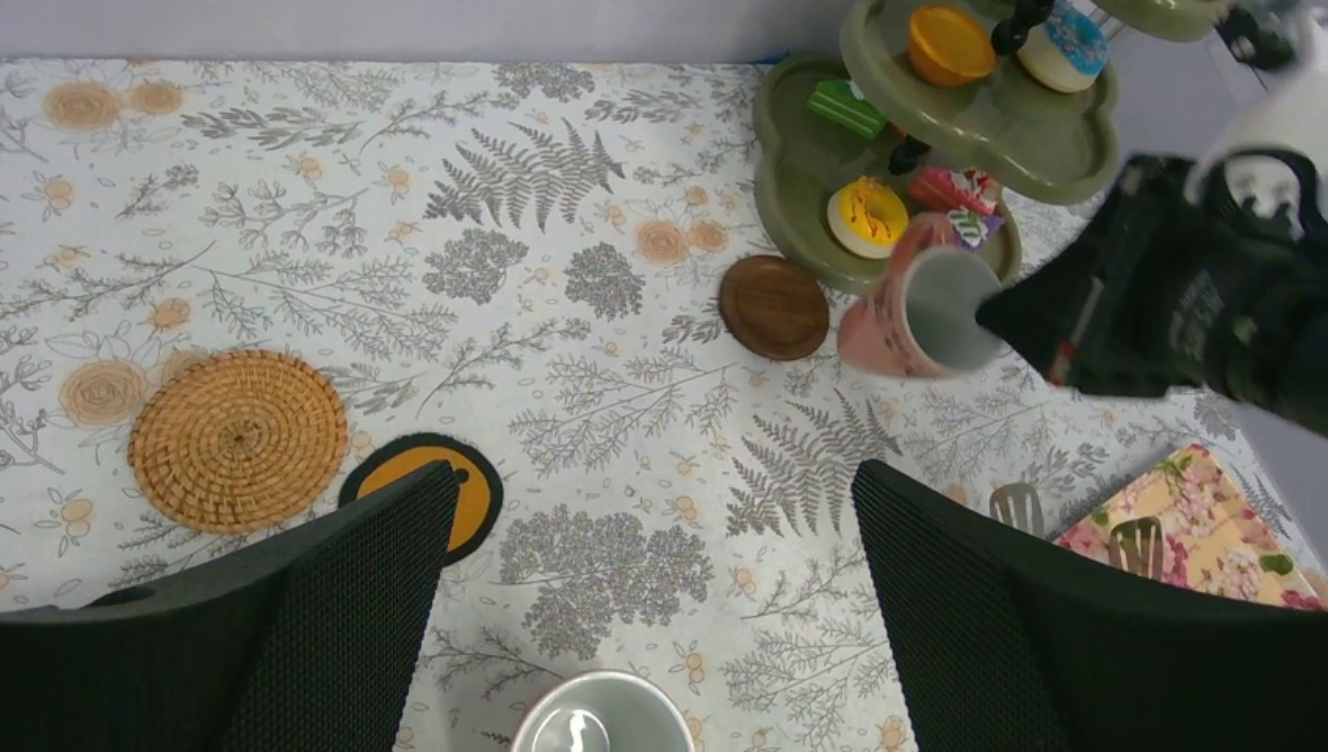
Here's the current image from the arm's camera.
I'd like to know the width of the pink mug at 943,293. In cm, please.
Around 7.4 centimeters across.

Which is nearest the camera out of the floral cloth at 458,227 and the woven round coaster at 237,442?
The woven round coaster, it seems.

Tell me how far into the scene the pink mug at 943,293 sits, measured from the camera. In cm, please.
Around 38.0 centimeters.

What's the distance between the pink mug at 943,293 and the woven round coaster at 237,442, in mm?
It comes to 407 millimeters.

